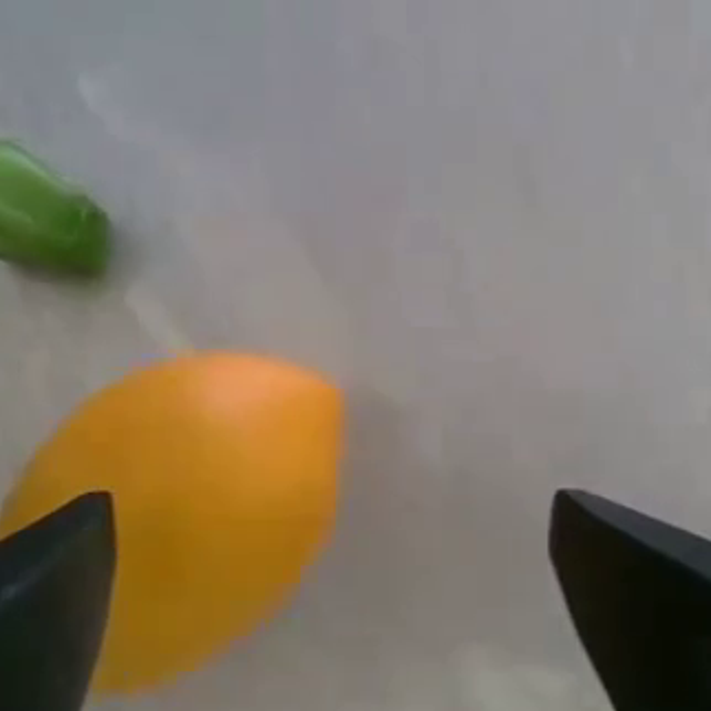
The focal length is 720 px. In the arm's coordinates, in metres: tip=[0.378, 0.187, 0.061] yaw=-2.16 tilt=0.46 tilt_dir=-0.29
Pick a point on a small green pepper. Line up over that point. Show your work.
Small green pepper: pixel (23, 213)
Going straight down, the gripper lands at: (361, 496)
Gap right in the picture ≈ -0.075 m
Gap up in the picture ≈ 0.064 m
Picture right, in the arm's axes = (cos(yaw), sin(yaw)) = (cos(-2.16), sin(-2.16)) = (-0.556, -0.831)
Picture up, in the arm's axes = (-sin(yaw), cos(yaw)) = (0.831, -0.556)
Move = gap right × picture right + gap up × picture up = -0.075 × (-0.556, -0.831) + 0.064 × (0.831, -0.556) = (0.095, 0.027) m
New position = tip + move = (0.378, 0.187) + (0.095, 0.027) = (0.473, 0.214) m
Distance to move = √(0.095² + 0.027²) = 0.099 m
Lined up already (within 0.02 m)? 0.099 ≥ 0.02, so no
